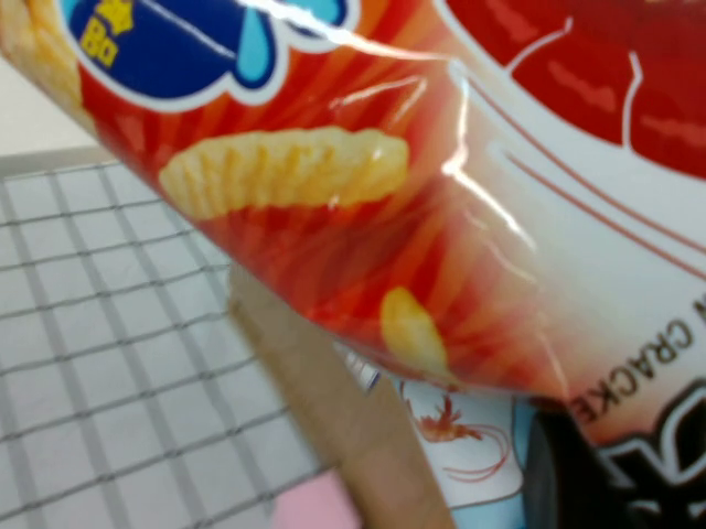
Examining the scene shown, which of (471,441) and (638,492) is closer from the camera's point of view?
(638,492)

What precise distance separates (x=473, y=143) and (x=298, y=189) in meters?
0.024

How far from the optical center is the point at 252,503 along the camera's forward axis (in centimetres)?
39.1

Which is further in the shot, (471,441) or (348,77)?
(471,441)

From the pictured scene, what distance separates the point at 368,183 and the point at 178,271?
0.451m

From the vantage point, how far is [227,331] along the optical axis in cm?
48.2

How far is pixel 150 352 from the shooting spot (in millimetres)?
453

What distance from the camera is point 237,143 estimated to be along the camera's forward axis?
91mm

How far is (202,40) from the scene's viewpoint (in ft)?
0.295

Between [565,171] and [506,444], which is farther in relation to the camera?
[506,444]

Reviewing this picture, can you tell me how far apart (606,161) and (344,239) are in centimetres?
3.4

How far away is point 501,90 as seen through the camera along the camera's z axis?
82mm

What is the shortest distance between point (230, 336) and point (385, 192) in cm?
40.7

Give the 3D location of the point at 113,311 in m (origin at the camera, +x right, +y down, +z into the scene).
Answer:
(-0.167, 0.023, 0.473)

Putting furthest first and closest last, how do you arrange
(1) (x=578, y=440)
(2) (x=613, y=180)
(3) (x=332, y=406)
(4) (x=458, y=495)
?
(3) (x=332, y=406) → (4) (x=458, y=495) → (1) (x=578, y=440) → (2) (x=613, y=180)

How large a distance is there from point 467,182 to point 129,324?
42.2cm

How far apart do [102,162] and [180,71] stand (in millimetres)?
555

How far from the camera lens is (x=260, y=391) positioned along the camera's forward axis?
0.449 meters

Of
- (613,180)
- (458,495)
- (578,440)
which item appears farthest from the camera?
(458,495)

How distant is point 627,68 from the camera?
8.0 centimetres

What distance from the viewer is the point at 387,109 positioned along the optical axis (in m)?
0.084

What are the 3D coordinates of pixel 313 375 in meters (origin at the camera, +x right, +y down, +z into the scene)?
(-0.019, 0.050, 0.346)

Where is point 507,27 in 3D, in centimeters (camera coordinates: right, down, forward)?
(1.9, -3.1, 8.2)
